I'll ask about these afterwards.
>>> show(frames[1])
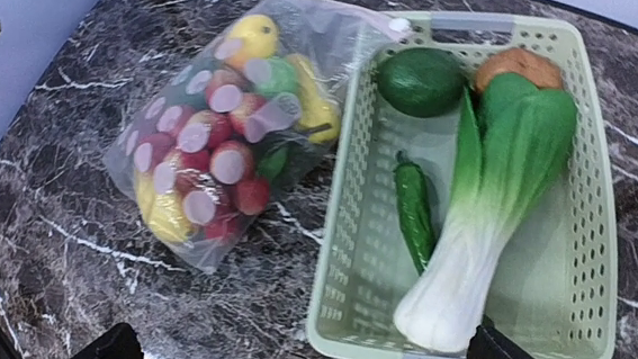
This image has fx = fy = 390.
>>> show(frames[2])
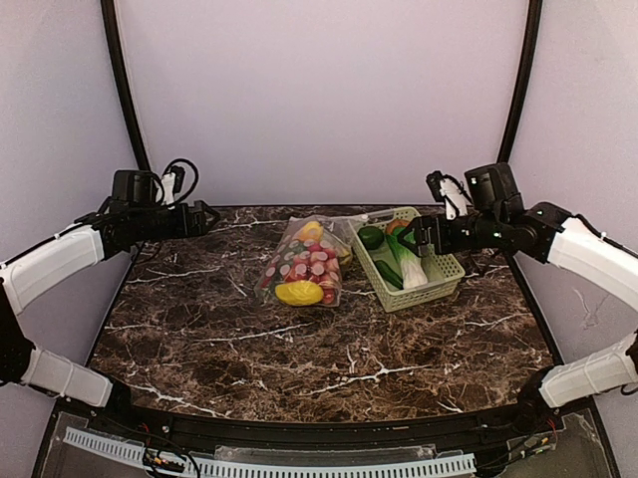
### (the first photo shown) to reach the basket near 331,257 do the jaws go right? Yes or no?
yes

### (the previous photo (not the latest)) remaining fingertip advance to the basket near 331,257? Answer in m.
0.145 m

